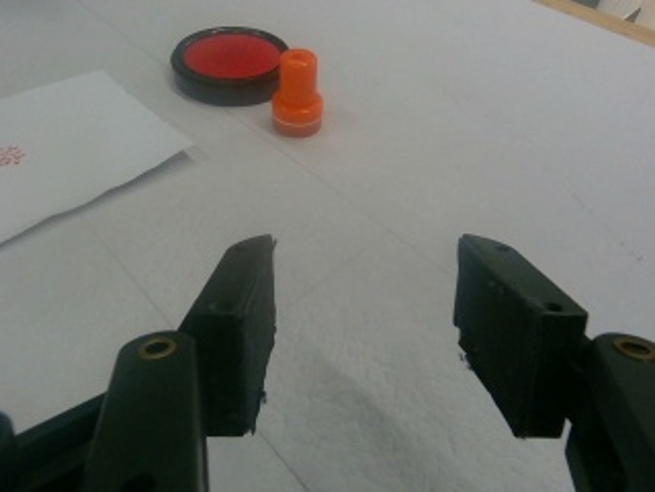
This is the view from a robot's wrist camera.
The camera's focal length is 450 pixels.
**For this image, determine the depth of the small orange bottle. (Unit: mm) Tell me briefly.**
The small orange bottle sits about 218mm away.

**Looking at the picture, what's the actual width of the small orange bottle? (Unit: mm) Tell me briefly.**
About 20mm.

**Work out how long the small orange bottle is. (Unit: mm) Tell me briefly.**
Around 40mm, longest side.

